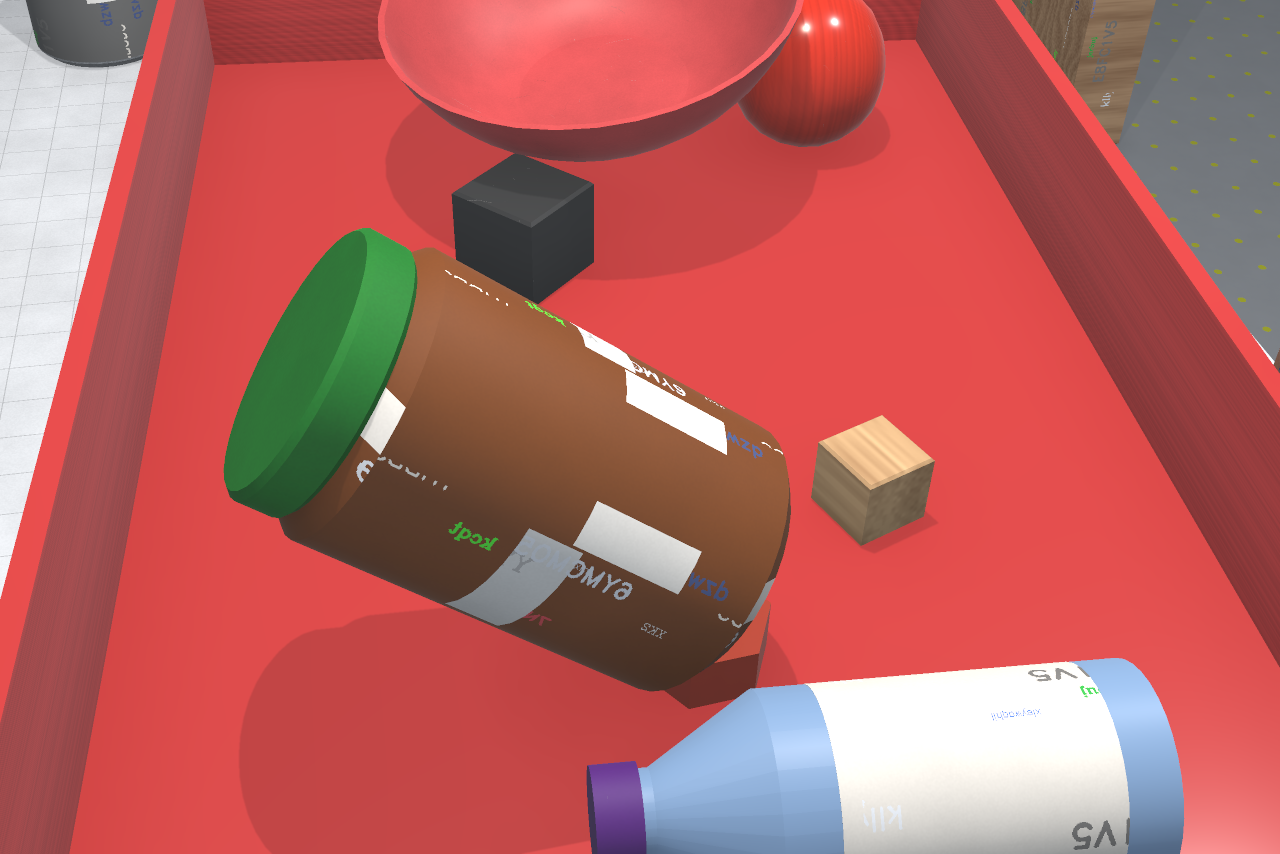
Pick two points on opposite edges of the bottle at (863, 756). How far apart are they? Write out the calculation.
Real size ≈ 13.6 cm
Opposite edges: (661, 756), (1177, 756)
Size in pixels = 1177 - 661 = 516 px
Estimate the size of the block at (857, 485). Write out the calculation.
Real size ≈ 4.4 cm
Opposite edges: (818, 504), (925, 453)
Size in pixels = √((925 - 818)² + (504 - 453)²) = 119 px
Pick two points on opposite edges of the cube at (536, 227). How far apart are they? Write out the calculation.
Real size ≈ 6.7 cm
Opposite edges: (461, 187), (593, 259)
Size in pixels = √((593 - 461)² + (259 - 187)²) = 150 px
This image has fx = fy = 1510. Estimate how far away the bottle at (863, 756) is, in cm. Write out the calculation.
Depth = focal length × real size / size in pixels = 1510 × 13.6 / 516 = 39.8 cm
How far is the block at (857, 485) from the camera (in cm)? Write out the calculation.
Depth = focal length × real size / size in pixels = 1510 × 4.4 / 119 = 55.8 cm
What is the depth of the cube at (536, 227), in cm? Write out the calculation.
Depth = focal length × real size / size in pixels = 1510 × 6.7 / 150 = 67.4 cm
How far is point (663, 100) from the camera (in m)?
0.693
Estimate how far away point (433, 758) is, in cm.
46.5
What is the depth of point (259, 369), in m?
0.429
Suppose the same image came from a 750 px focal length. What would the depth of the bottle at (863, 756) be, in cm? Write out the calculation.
Depth = focal length × real size / size in pixels = 750 × 13.6 / 516 = 19.8 cm
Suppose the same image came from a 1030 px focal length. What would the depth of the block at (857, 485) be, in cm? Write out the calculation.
Depth = focal length × real size / size in pixels = 1030 × 4.4 / 119 = 38.1 cm
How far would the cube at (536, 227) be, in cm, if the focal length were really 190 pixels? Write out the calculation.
Depth = focal length × real size / size in pixels = 190 × 6.7 / 150 = 8.5 cm
